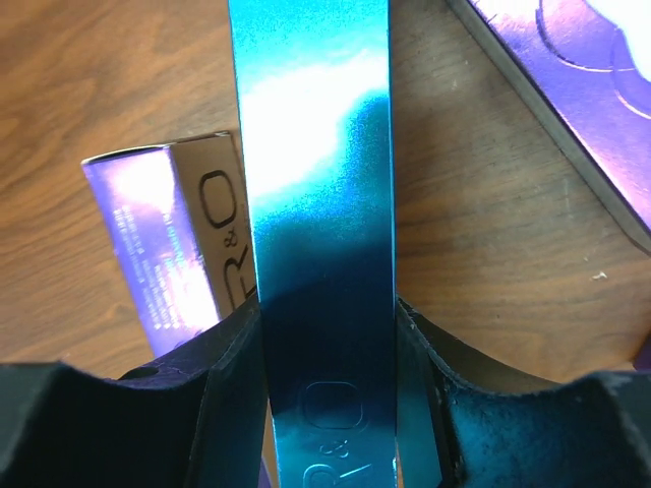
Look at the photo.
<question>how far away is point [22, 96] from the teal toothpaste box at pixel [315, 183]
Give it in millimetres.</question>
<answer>roughly 198 millimetres</answer>
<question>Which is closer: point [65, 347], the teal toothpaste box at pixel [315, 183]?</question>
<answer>That would be the teal toothpaste box at pixel [315, 183].</answer>
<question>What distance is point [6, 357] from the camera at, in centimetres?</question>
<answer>28.7 centimetres, roughly.</answer>
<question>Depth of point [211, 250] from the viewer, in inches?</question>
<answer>It's about 6.4 inches away.</answer>
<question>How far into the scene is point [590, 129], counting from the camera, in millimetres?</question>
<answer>Approximately 147 millimetres.</answer>
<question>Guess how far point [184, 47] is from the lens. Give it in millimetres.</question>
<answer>177 millimetres from the camera.</answer>
